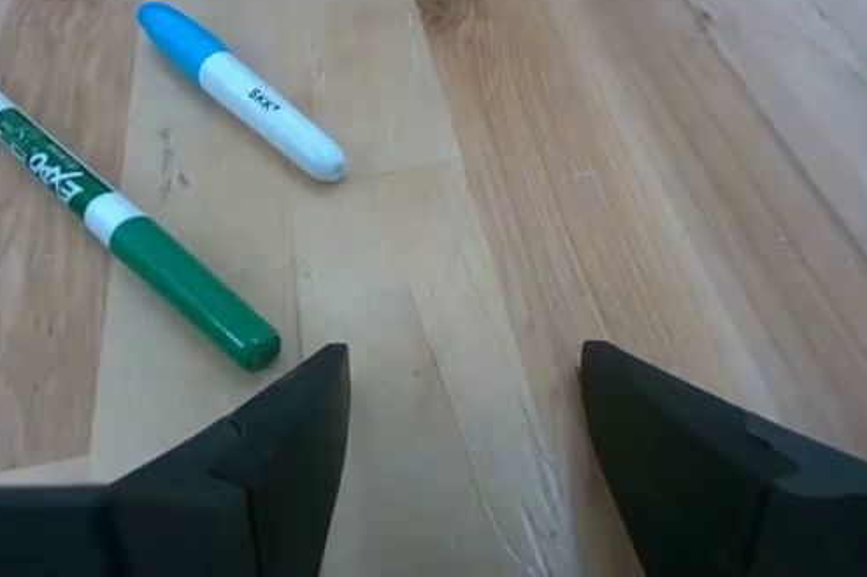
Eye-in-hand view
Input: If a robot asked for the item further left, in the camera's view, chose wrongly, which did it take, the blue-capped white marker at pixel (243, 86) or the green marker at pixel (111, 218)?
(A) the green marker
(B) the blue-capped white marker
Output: (B)
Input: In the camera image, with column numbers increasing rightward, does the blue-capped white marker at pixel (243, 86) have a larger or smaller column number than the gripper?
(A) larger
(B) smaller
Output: (B)
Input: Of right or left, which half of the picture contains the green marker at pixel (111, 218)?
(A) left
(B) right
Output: (A)
